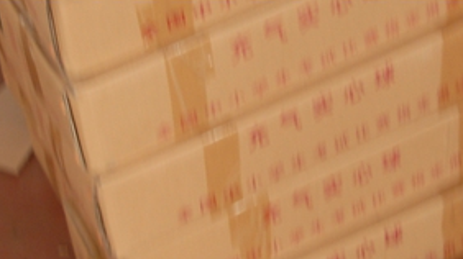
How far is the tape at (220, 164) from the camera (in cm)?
155.7
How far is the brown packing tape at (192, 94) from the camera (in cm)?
146.8
